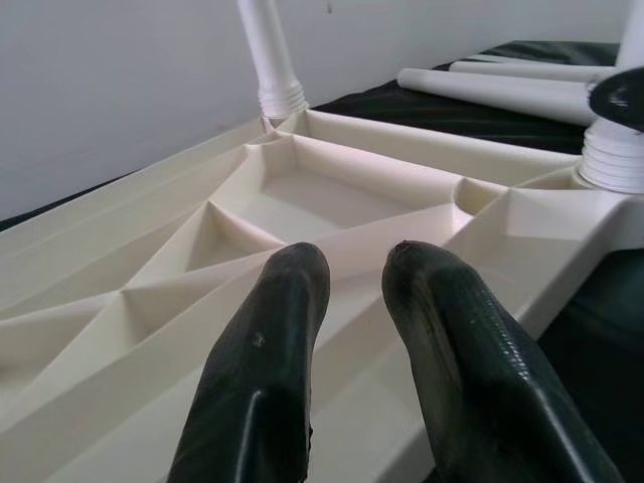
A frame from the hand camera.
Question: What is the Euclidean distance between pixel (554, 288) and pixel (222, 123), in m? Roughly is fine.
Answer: 0.37

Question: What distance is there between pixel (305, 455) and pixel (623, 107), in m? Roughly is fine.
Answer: 0.22

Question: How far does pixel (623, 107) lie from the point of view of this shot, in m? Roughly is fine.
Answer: 0.19

